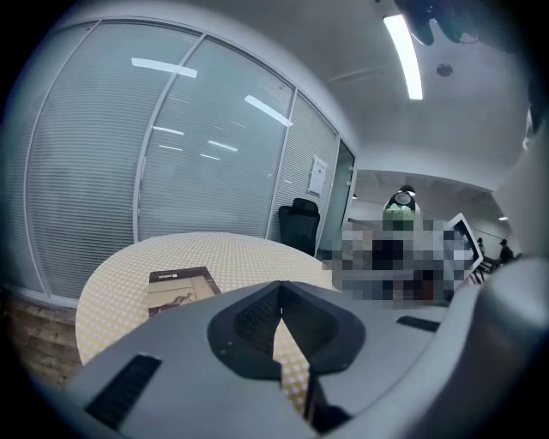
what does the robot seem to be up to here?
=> The gripper seems to be approaching a flat item on a table.
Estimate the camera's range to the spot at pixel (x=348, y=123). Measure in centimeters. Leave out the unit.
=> 193.9
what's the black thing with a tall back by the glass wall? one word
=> Chair
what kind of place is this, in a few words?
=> an office with glass partitions
